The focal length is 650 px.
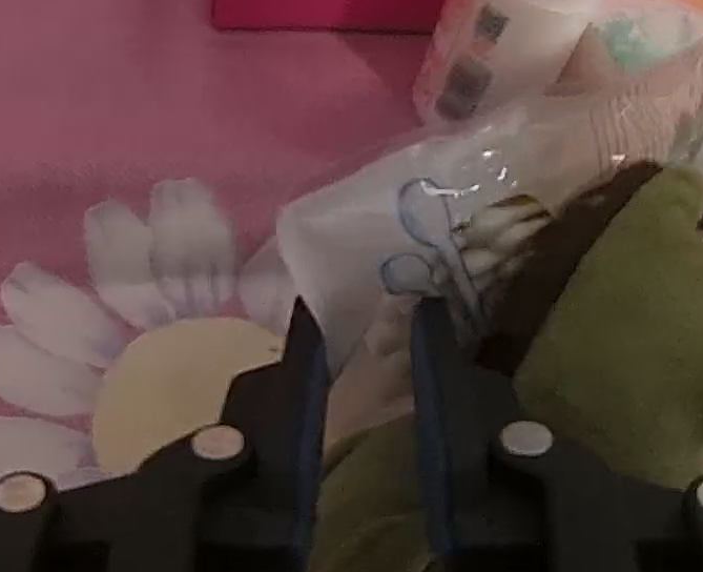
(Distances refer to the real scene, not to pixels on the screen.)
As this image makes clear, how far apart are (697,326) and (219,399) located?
112 millimetres

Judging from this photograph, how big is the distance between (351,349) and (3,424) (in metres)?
0.092

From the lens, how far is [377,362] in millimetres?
122

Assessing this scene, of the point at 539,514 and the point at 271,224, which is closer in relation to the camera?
the point at 539,514

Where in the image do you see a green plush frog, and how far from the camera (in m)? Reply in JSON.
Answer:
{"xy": [647, 338], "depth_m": 0.116}

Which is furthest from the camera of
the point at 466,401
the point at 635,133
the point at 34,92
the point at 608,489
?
the point at 34,92

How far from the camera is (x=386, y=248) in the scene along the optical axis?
0.118m

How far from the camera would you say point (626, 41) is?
0.180 metres

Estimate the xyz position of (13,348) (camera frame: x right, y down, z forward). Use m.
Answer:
(-0.087, 0.020, 0.152)

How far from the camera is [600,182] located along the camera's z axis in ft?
0.460

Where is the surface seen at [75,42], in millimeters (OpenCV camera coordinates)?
(-100, -83, 204)

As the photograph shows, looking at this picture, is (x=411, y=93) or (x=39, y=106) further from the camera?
(x=411, y=93)

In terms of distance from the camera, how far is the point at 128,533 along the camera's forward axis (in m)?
0.068

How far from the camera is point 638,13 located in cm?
18.8

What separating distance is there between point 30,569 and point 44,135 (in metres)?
0.156

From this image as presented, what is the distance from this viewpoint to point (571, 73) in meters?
0.198

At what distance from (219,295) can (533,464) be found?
11.0 centimetres

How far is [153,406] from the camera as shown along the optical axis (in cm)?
15.6
